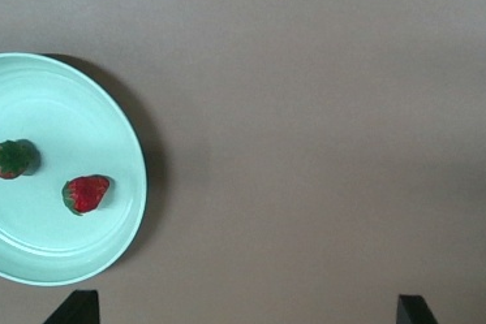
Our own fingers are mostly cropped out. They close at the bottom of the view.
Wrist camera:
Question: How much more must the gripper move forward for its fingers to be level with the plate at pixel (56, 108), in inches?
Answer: 10 inches

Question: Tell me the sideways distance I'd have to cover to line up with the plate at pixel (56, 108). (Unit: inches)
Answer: 7 inches left

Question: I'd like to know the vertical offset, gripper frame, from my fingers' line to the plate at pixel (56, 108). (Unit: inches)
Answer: 2 inches up

